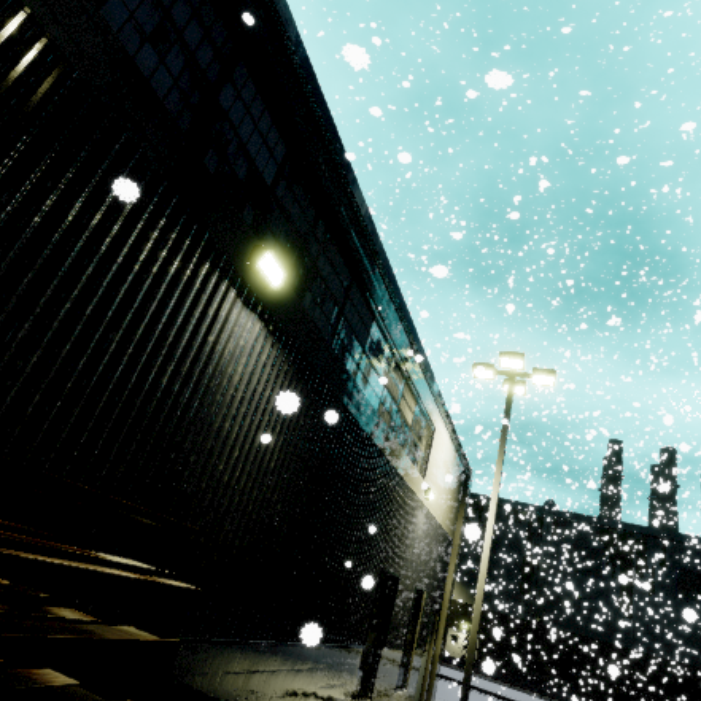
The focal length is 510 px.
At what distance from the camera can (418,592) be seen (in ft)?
48.4

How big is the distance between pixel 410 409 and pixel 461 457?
635 centimetres

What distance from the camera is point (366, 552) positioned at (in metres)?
9.89

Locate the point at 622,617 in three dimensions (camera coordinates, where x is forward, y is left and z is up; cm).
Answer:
(4593, -2492, -2450)

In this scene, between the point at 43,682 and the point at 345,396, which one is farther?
the point at 345,396

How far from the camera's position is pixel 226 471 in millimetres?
5578

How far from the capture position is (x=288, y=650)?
730 cm

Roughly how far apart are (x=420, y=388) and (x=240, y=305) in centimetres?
755

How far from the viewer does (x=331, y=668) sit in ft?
28.9

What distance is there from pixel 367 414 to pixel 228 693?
4676 mm

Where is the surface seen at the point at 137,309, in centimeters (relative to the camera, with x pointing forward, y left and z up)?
(427, 176, 34)

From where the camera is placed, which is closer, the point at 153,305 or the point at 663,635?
the point at 153,305

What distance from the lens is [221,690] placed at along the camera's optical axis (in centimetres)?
589

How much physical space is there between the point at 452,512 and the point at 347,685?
28.5ft

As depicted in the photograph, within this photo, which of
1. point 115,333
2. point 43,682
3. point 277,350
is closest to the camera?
point 43,682

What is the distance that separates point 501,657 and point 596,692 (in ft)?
27.0

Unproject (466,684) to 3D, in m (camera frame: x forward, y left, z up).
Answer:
(11.99, -2.75, -7.90)

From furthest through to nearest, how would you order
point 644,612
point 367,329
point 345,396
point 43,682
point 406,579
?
point 644,612
point 406,579
point 367,329
point 345,396
point 43,682

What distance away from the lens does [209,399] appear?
5.20 m

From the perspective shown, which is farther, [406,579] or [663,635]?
[663,635]

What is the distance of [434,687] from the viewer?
16.4 m

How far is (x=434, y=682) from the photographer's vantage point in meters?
16.4

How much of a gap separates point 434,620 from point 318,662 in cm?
1008
